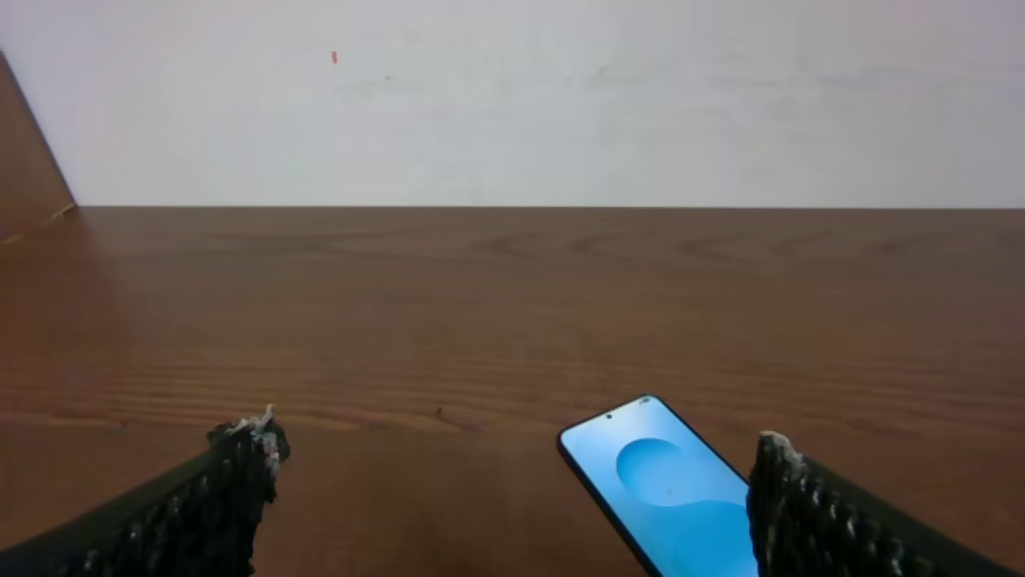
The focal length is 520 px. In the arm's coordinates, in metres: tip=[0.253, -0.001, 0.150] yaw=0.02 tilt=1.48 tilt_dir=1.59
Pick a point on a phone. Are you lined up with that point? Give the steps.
Phone: at (673, 491)
Spot straight below the gripper: below the picture
Error right in the picture ≈ 0.081 m
Error up in the picture ≈ 0.114 m
Picture right, in the arm's axes = (cos(yaw), sin(yaw)) = (cos(0.02), sin(0.02)) = (1.000, 0.020)
Picture up, in the arm's axes = (-sin(yaw), cos(yaw)) = (-0.020, 1.000)
Move = error right * picture right + error up * picture up = 0.081 * (1.000, 0.020) + 0.114 * (-0.020, 1.000) = (0.079, 0.116) m
Goal = tip + move = (0.253, -0.001) + (0.079, 0.116) = (0.332, 0.115) m
Length of the move = sqrt(0.079^2 + 0.116^2) = 0.140 m
Lined up (within 0.02 m)? 0.140 >= 0.02, so no
